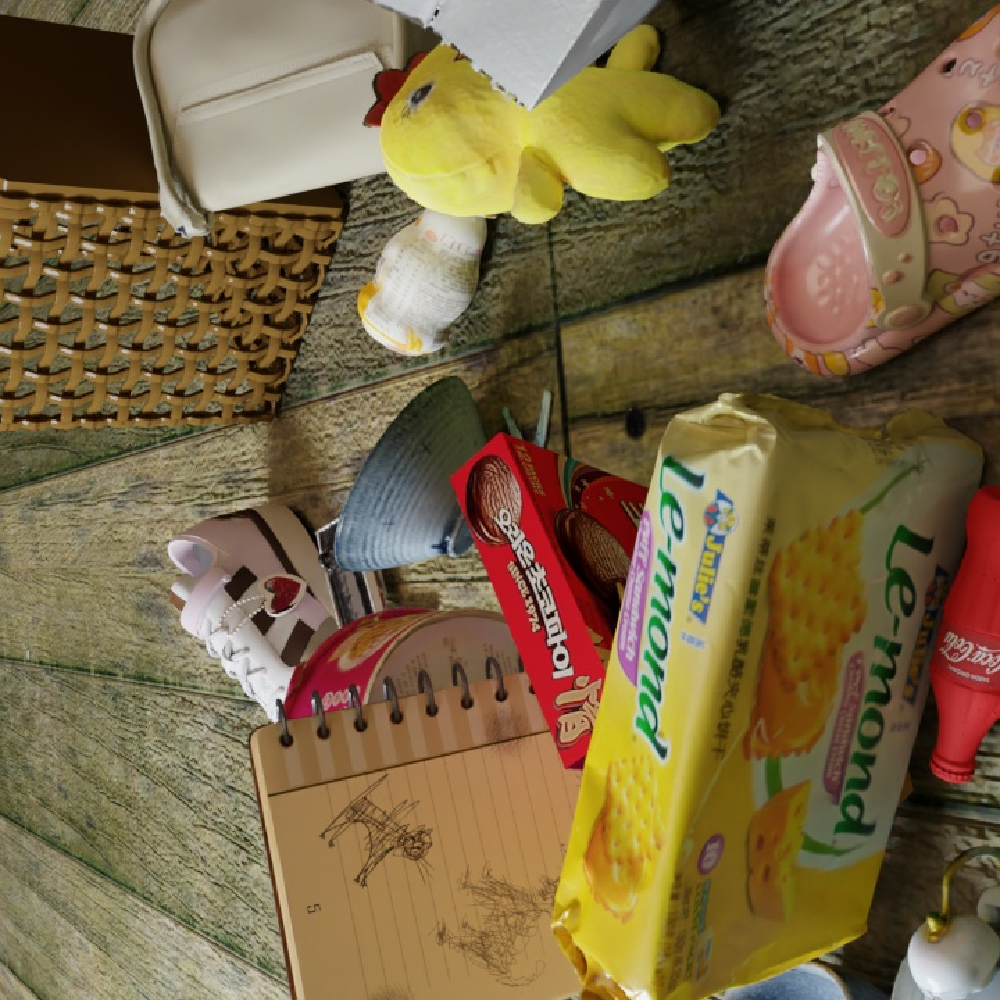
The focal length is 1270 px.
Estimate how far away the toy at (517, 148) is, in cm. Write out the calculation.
Edges: (379, 146), (721, 112)
Actual size ~ 18.0 cm
Apparent size = sqrt((721 - 379)**2 + (146 - 112)**2) = 344 px
Distance = focal length * actual size / apparent size = 1270 * 18.0 / 344 = 66.5 cm
